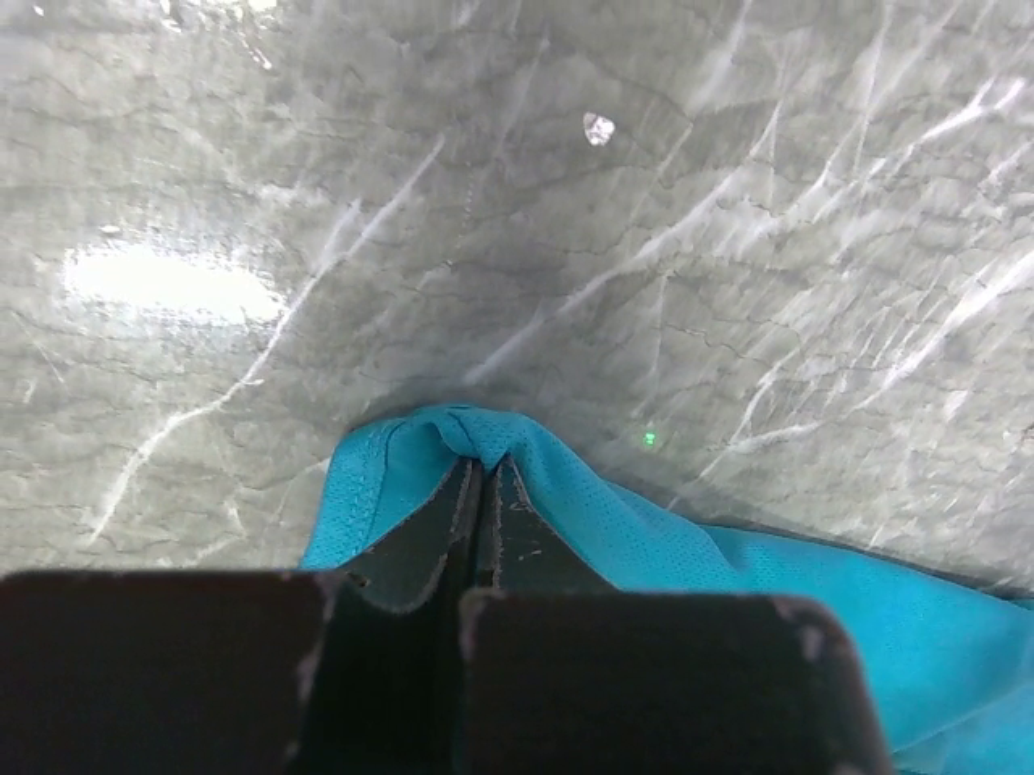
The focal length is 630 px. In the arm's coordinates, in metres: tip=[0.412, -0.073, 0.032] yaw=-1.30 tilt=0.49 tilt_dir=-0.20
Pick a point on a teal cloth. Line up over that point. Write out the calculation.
Teal cloth: at (945, 649)
Going straight down, the gripper lands at: (475, 428)
Error right in the picture ≈ 0.173 m
Error up in the picture ≈ -0.107 m
Picture right, in the arm's axes = (cos(yaw), sin(yaw)) = (cos(-1.30), sin(-1.30)) = (0.267, -0.964)
Picture up, in the arm's axes = (-sin(yaw), cos(yaw)) = (0.964, 0.267)
Move = error right × picture right + error up × picture up = 0.173 × (0.267, -0.964) + (-0.107) × (0.964, 0.267) = (-0.057, -0.195) m
Goal = tip + move = (0.412, -0.073) + (-0.057, -0.195) = (0.355, -0.268) m
Distance to move = √((-0.057)² + (-0.195)²) = 0.203 m
Lined up before the move (within 0.02 m)? 0.203 ≥ 0.02, so no
